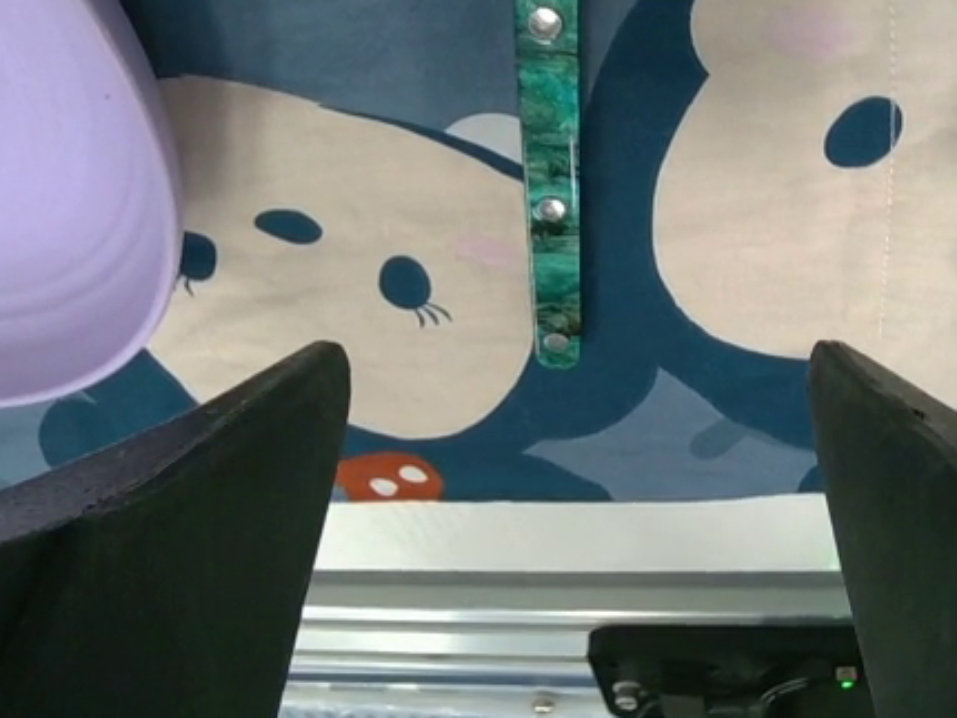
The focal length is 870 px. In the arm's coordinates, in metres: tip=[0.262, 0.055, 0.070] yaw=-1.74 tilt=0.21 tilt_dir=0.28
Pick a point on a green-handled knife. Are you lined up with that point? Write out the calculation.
Green-handled knife: pixel (547, 96)
Going straight down, the gripper lands at: (601, 172)
Error right in the picture ≈ -0.011 m
Error up in the picture ≈ 0.022 m
Picture right, in the arm's axes = (cos(yaw), sin(yaw)) = (cos(-1.74), sin(-1.74)) = (-0.168, -0.986)
Picture up, in the arm's axes = (-sin(yaw), cos(yaw)) = (0.986, -0.168)
Move = error right * picture right + error up * picture up = -0.011 * (-0.168, -0.986) + 0.022 * (0.986, -0.168) = (0.024, 0.007) m
Goal = tip + move = (0.262, 0.055) + (0.024, 0.007) = (0.286, 0.062) m
Length of the move = sqrt(0.024^2 + 0.007^2) = 0.025 m
Lined up (within 0.02 m)? 0.025 >= 0.02, so no
